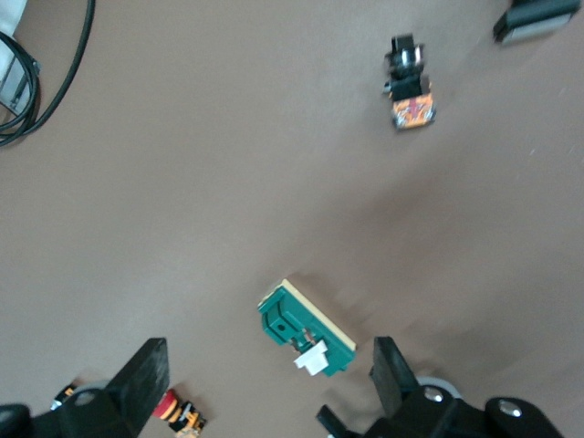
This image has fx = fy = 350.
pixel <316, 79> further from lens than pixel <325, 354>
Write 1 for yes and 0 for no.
0
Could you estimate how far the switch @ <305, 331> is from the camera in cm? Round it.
~39 centimeters
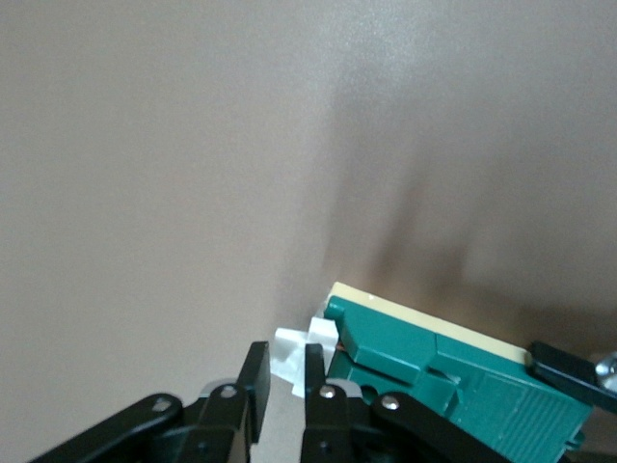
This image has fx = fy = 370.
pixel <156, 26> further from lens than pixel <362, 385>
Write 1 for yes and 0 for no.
1
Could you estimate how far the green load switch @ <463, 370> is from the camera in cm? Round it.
~16 centimeters
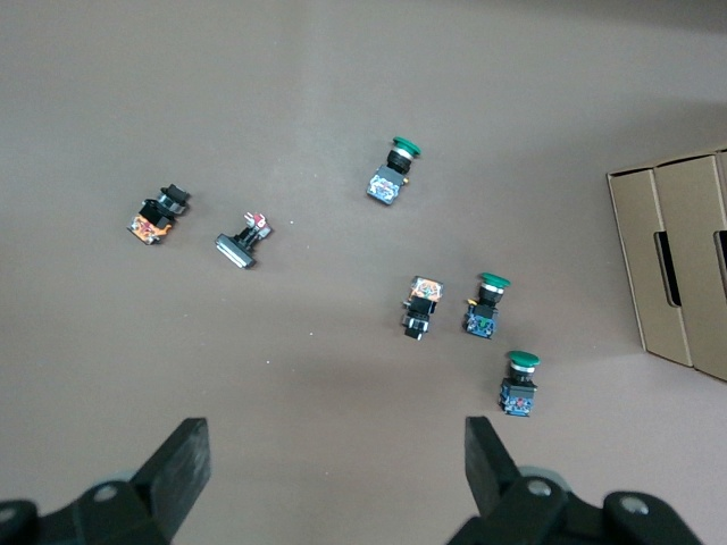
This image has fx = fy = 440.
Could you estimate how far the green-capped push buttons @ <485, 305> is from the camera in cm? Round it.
~55 centimeters
